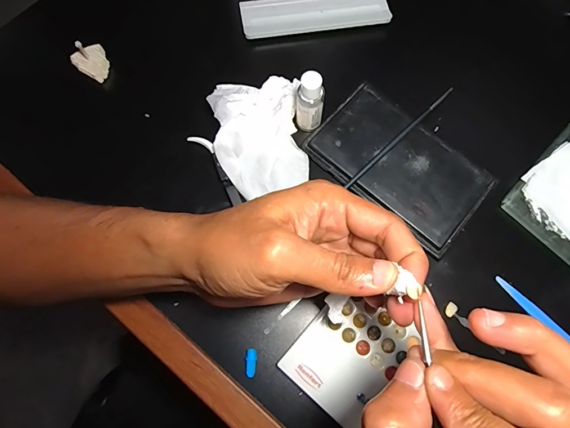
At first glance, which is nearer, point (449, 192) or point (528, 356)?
point (528, 356)

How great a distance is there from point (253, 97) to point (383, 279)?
0.682 ft

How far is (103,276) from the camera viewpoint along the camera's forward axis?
0.717ft

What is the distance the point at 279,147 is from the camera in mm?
308

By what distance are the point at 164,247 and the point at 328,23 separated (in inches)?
11.15

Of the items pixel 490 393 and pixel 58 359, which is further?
pixel 58 359

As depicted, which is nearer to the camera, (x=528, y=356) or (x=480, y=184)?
(x=528, y=356)

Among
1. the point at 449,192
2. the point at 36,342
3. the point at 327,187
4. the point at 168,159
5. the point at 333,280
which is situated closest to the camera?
the point at 333,280

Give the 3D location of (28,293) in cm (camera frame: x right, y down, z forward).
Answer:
(-17.1, 5.3, 24.7)

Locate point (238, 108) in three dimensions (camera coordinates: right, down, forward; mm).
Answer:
(-39, -91, 303)

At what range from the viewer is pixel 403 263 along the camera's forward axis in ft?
0.577

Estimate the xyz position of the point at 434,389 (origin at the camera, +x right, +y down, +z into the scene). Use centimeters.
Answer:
(5.7, 6.6, 12.8)

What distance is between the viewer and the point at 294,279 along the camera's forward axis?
0.539ft

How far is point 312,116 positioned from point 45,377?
43.54 inches

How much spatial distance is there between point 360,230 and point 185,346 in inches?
6.64

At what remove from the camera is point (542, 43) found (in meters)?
0.376

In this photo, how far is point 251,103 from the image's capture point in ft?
1.003

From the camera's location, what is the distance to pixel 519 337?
0.421 ft

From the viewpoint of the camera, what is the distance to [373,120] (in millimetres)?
308

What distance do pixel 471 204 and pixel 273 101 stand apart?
0.631 feet

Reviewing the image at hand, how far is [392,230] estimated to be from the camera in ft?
0.595

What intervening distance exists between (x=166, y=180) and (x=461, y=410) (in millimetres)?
289

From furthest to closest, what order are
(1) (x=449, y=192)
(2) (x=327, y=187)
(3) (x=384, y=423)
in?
(1) (x=449, y=192), (2) (x=327, y=187), (3) (x=384, y=423)
